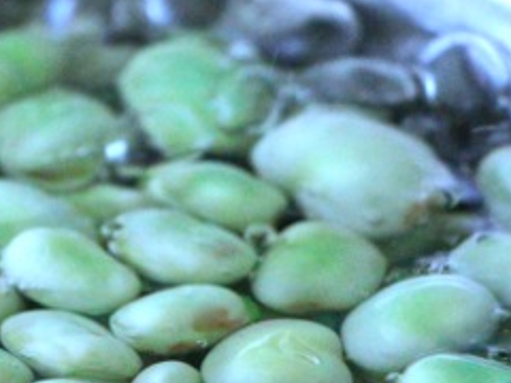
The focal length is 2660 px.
How far apart, point to point, are the green fava bean near [360, 177] and the water bubble near [299, 24]? Measure in millimeters. Number only.
43
What's the spatial distance between point [252, 250] and point [309, 5]? Measure in millimeters. Number only.
58
How far from the camera would you say the water bubble near [299, 24] is? Measure in millimeters. Number only.
387
Where along the depth axis is the green fava bean near [360, 177], counting from the camera? Measure in millimeters. Number only.
351
farther from camera: point [86, 362] or point [309, 5]?
point [309, 5]
What's the z-distance of point [482, 215] from the camera? Measure in millimeters. Number only.
352
For this image, is point [252, 250] less than 260 mm away from the camera?
nope
From point [482, 215], how far is point [86, 362]? Measure in millimeters. Number only.
68
